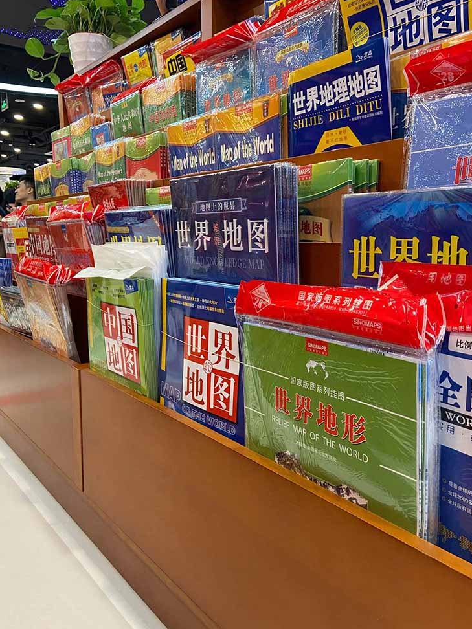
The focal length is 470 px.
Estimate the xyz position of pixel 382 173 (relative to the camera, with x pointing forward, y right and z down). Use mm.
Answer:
(807, 252, -242)

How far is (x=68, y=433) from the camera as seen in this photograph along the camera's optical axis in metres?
1.36

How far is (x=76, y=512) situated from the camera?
4.69ft

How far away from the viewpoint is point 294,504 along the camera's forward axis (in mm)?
693

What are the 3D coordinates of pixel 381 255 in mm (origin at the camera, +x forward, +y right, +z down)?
(719, 221, -90)

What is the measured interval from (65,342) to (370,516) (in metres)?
1.02

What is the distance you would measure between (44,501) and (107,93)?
1.54 m

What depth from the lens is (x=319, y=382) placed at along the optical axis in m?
0.66

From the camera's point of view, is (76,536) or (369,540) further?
(76,536)

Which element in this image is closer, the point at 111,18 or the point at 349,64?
the point at 349,64

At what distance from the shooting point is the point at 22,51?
21.3 feet

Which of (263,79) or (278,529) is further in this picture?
(263,79)

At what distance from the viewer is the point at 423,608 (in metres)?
0.54

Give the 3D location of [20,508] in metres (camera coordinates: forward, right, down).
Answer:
(1.50, -0.68, 0.61)

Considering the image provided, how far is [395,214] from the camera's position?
692 mm

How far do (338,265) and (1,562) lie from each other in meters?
1.18

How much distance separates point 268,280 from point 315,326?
209 millimetres

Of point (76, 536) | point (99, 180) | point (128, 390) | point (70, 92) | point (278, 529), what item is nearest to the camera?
point (278, 529)

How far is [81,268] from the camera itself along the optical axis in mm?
1469

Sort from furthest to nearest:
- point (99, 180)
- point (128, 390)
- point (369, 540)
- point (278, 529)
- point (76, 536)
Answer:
point (99, 180), point (76, 536), point (128, 390), point (278, 529), point (369, 540)

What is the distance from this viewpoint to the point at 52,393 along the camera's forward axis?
1418 mm

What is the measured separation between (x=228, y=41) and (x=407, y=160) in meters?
0.66

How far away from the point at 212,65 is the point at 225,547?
3.73 ft
